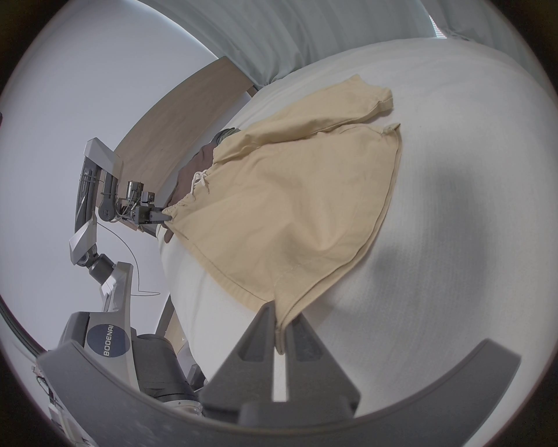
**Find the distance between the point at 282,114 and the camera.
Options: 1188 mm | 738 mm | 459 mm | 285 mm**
285 mm

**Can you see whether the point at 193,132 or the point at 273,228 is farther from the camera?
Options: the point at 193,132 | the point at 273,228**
the point at 193,132

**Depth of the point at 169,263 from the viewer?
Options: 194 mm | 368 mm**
368 mm

